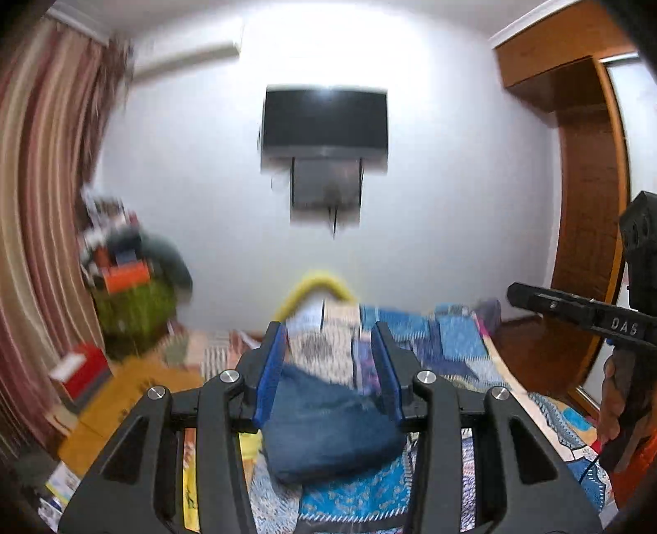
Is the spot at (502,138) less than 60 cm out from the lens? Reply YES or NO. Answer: NO
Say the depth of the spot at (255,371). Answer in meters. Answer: Approximately 0.083 m
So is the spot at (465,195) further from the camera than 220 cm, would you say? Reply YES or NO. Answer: NO
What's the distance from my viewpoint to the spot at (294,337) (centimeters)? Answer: Approximately 74.3 cm
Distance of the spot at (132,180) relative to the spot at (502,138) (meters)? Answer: Approximately 2.672 m
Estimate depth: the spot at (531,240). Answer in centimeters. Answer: Approximately 162.1 cm
